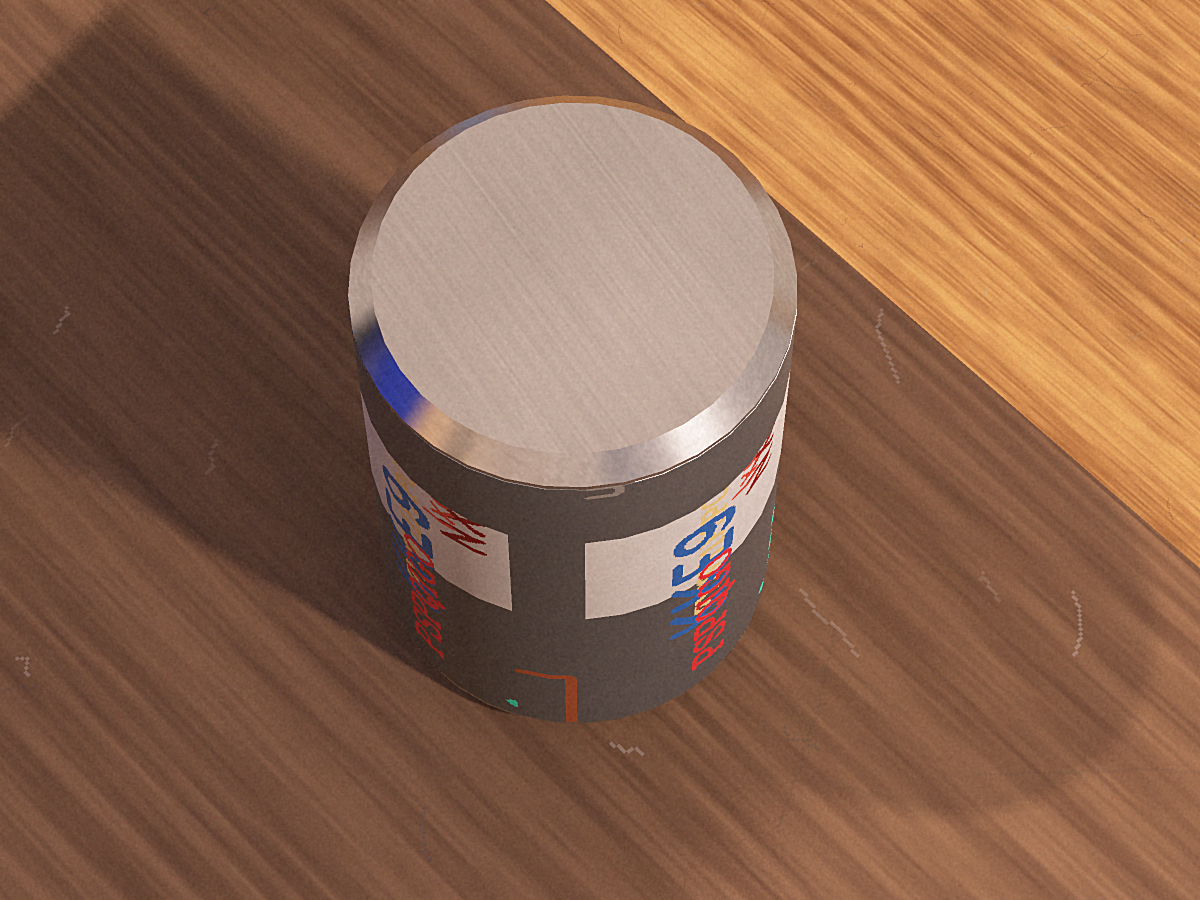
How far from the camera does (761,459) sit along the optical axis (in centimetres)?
54.2

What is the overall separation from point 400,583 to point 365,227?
86 mm

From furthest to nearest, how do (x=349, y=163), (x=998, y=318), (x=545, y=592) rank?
(x=998, y=318) → (x=349, y=163) → (x=545, y=592)

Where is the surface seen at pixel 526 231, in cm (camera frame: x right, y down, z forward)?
(-1.2, -3.6, 52.6)

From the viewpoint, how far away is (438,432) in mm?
512

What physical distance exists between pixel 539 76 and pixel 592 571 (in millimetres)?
165

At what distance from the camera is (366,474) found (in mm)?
629

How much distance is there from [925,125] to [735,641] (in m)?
1.021

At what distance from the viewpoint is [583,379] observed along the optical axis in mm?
514

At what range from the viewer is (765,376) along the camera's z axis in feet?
1.699

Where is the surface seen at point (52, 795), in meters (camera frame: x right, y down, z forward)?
(-0.103, 0.065, 0.599)

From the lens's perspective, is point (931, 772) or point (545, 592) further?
point (931, 772)

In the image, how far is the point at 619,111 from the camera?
21.14 inches

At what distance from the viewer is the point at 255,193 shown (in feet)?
2.158

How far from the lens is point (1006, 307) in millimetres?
1551

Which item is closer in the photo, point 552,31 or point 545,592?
point 545,592

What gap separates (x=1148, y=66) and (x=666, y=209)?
1127 mm
